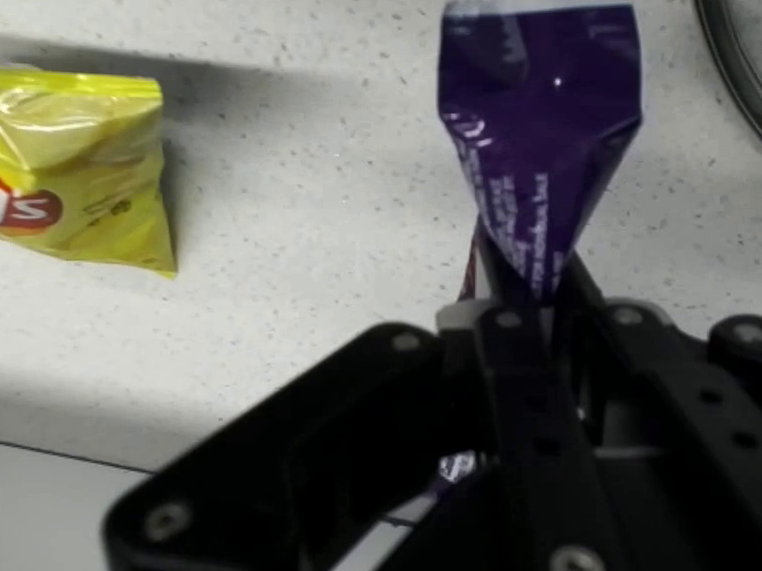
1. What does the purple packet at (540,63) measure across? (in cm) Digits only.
3.2
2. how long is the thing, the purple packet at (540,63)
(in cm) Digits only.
5.9
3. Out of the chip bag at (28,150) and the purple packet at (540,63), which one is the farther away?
chip bag
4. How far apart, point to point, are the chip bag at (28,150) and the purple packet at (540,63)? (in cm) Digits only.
16.4
